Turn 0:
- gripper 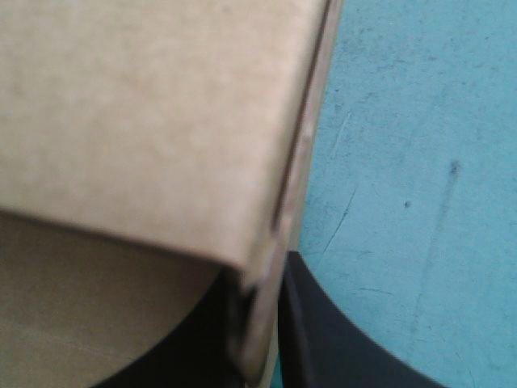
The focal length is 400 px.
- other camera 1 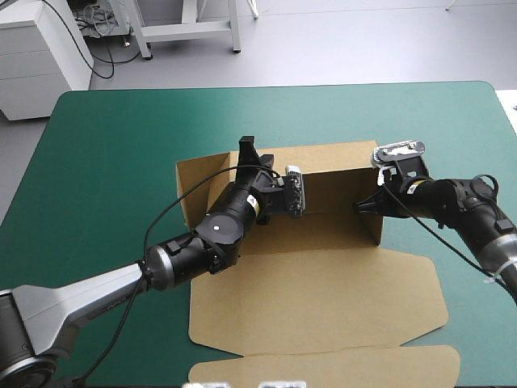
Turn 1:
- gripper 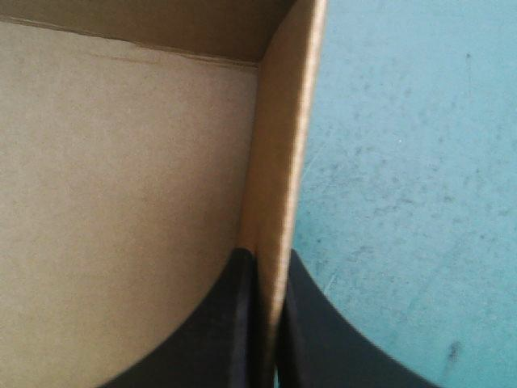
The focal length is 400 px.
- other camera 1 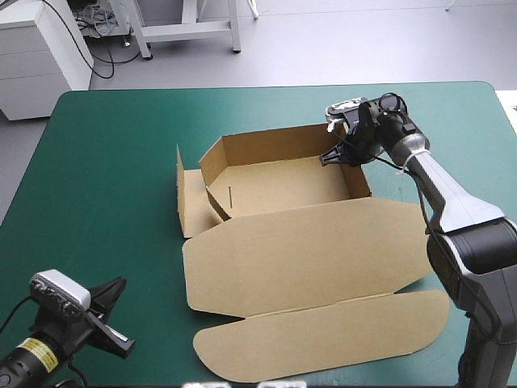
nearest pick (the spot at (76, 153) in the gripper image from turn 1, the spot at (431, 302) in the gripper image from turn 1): the spot at (76, 153) in the gripper image from turn 1
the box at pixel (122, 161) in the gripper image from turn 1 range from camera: 16 centimeters
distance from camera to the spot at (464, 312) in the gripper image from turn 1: 19 centimeters
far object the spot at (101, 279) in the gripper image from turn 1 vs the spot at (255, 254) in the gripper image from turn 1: the spot at (101, 279) in the gripper image from turn 1
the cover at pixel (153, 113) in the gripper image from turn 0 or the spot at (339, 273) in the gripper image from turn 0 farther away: the spot at (339, 273) in the gripper image from turn 0
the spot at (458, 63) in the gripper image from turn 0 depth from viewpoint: 27 centimeters
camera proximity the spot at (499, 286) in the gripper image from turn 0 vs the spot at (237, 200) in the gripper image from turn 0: the spot at (237, 200) in the gripper image from turn 0
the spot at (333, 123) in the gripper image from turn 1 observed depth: 18 centimeters
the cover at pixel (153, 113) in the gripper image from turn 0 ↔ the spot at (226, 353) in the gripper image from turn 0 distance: 11 centimeters
